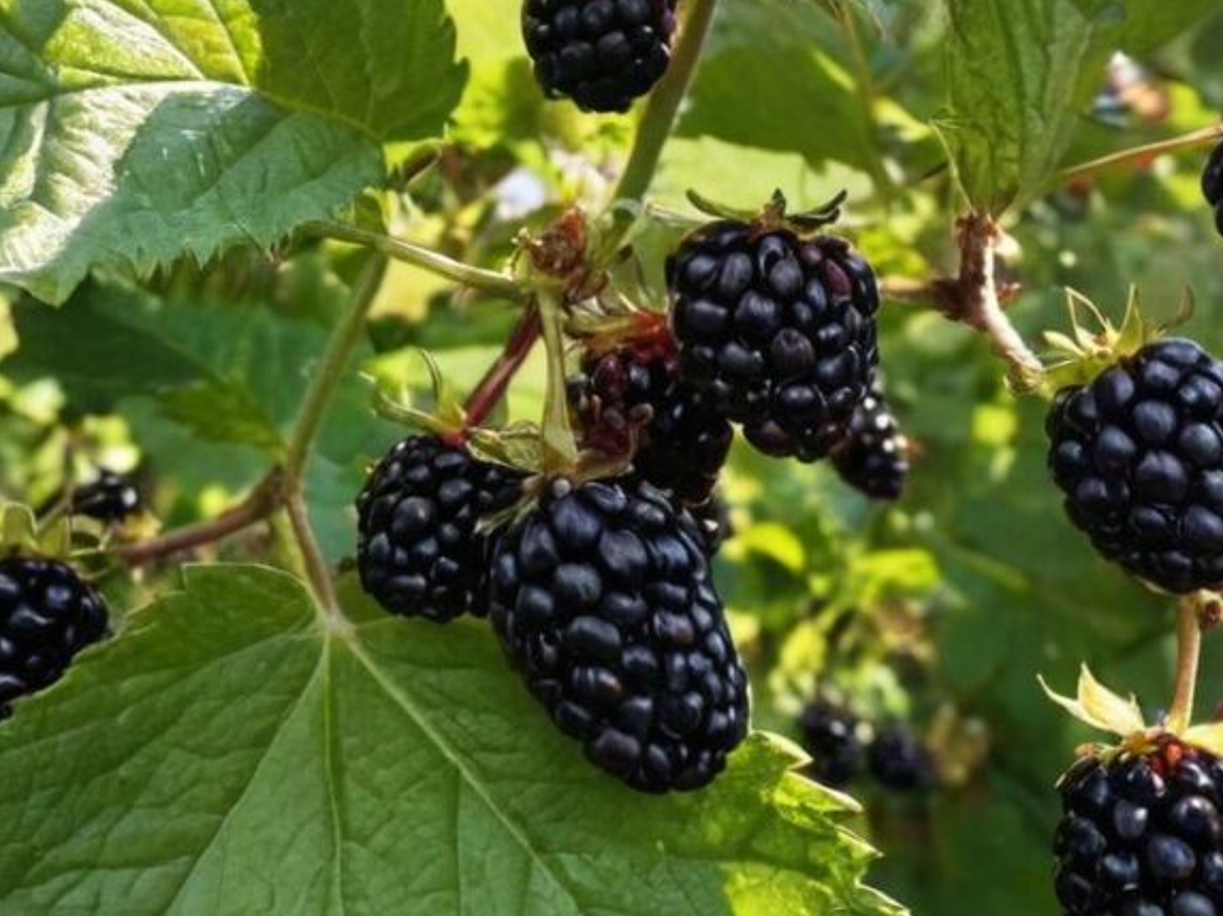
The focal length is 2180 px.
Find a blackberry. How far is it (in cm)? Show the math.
Pixel: (622, 630)
Endpoints: (549, 483), (701, 784)
Size in the image = √((701 - 549)² + (784 - 483)²) = 337 px
Real size ≈ 2.6 cm
Depth = focal length · real size / size in the image = 2180 · 2.6 / 337 = 16.8 cm
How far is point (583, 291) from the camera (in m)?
0.19
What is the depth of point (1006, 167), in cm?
19.7
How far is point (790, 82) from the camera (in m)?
0.26
